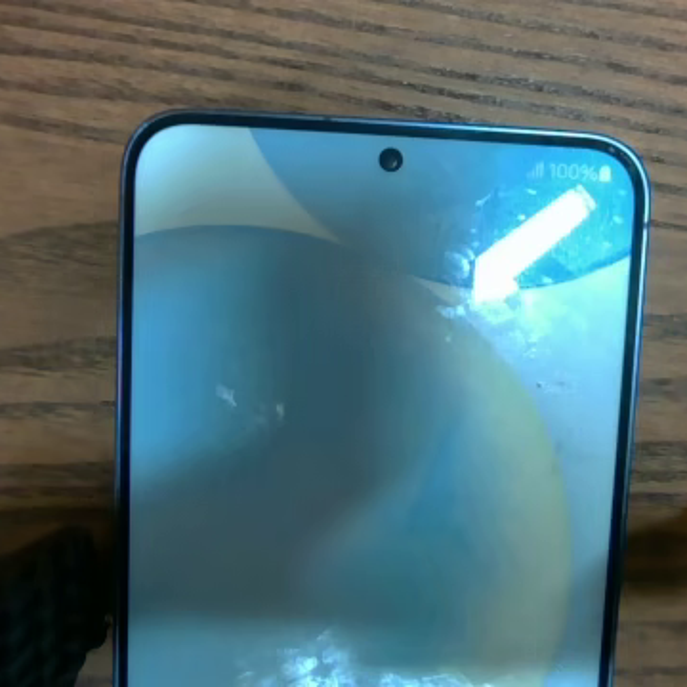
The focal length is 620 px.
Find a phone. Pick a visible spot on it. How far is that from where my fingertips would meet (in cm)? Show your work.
Where the fingertips would meet: at (394, 564), depth ~ 9.5 cm
Phone: at (384, 273), depth ~ 8.8 cm
Forward = object depth - fingertip depth = 8.8 - 9.5 = -0.7 cm
Right of the fingertips ~ -0.1 cm
Down from the fingertips ~ -4.4 cm
Distance = sqrt(forward**2 + right**2 + down**2) = sqrt((-0.7)**2 + (-0.1)**2 + (-4.4)**2) = 4.5 cm
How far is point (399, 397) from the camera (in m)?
0.09
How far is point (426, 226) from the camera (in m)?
0.09
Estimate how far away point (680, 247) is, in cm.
10.0
